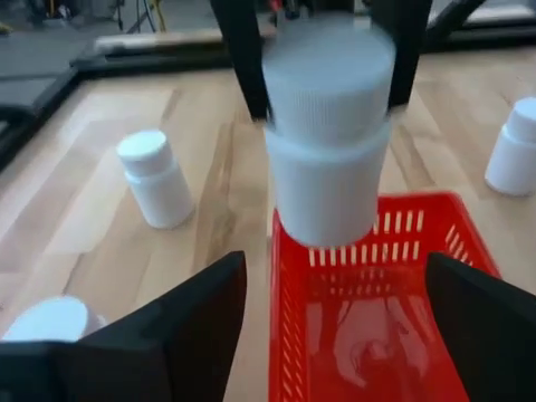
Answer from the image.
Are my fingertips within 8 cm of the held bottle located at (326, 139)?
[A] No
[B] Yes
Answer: B
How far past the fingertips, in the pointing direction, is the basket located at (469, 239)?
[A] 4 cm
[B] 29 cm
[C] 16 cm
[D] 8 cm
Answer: D
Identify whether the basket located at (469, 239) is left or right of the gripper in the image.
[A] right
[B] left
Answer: A
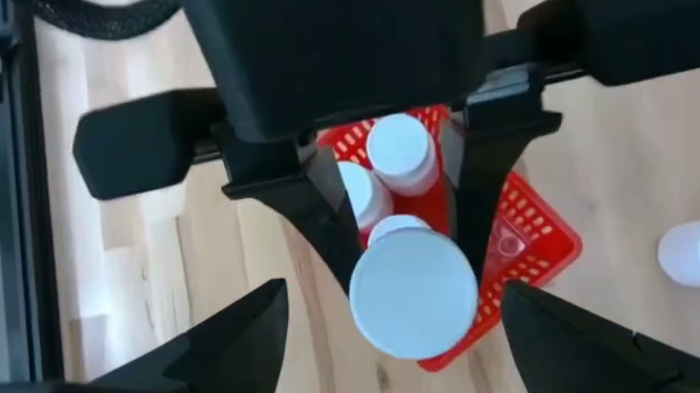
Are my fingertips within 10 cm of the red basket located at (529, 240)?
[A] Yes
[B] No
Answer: B
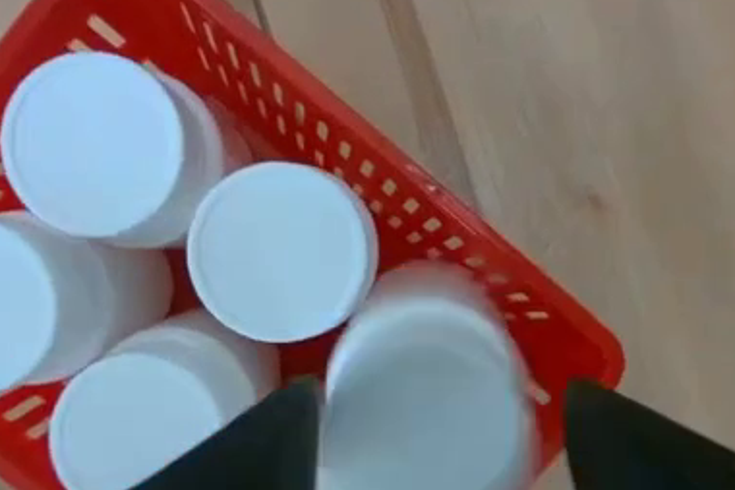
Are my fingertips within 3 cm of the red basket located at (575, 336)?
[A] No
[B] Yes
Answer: A
